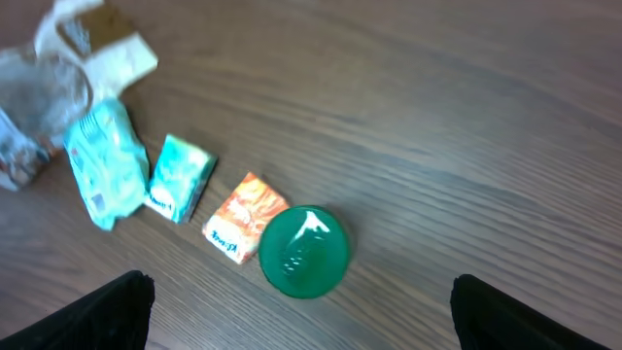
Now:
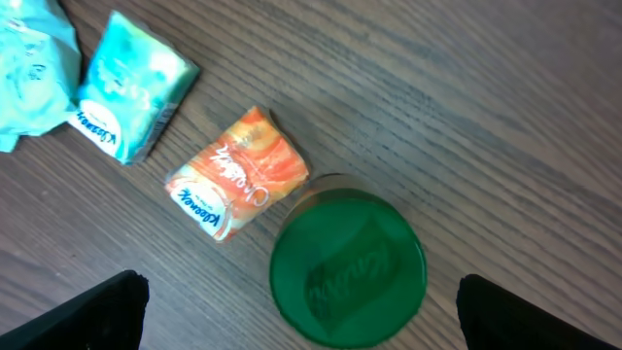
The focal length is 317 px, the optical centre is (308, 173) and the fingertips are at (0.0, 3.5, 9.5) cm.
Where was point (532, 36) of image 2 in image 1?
[416, 97]
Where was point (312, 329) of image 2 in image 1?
[289, 290]
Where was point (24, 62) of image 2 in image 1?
[121, 172]
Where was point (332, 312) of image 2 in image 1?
[298, 277]
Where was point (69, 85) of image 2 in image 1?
[144, 181]
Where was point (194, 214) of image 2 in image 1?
[221, 246]
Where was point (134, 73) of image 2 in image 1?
[179, 166]
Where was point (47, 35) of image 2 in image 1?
[132, 156]
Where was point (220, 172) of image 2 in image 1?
[233, 215]
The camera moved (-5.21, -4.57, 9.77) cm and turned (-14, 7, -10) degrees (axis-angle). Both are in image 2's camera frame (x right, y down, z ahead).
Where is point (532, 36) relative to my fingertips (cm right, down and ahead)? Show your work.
In image 1: (416, 97)
Lens distortion: small
With the camera's turn undone = (416, 97) rotated by (14, -7, 10) degrees = (400, 32)
Shift in x = 400 - 532 = -132 px
Pixels from centre = 400 - 308 = 92 px
Depth = (focal length * move right - pixels from centre * move ahead) / shift = (317 * (-5.21) - 92 * 9.77) / (-132) = (-1651.57 - 898.84) / (-132) = -2550.41 / (-132) = 19.3 cm
Right of the camera: about 13.8 cm
Down from the camera: about -8.5 cm
From the fingertips = (right, down, depth) - fingertips = (13.8, -8.5, 19.3) - (0.0, 3.5, 9.5) = (13.8, -12.0, 9.8) cm
Between the fingers? no
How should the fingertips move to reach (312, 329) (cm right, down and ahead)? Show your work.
In image 1: (289, 290)
Lens distortion: small
With the camera's turn undone = (289, 290) rotated by (14, -7, 10) degrees = (239, 201)
Shift in y = 201 - 329 = -128 px
Pixels from centre = 201 - 173 = 28 px
Depth = (focal length * move down - pixels from centre * move ahead) / shift = (317 * (-4.57) - 28 * 9.77) / (-128) = (-1448.69 - 273.56) / (-128) = -1722.25 / (-128) = 13.5 cm
Right of the camera = (x - centre x) * depth / focal length = (312 - 308) * 13.5 / 317 = 0.2 cm
Down from the camera = (y - centre y) * depth / focal length = (329 - 173) * 13.5 / 317 = 6.6 cm
From the fingertips = (right, down, depth) - fingertips = (0.2, 6.6, 13.5) - (0.0, 3.5, 9.5) = (0.2, 3.1, 4.0) cm
Between the fingers? no
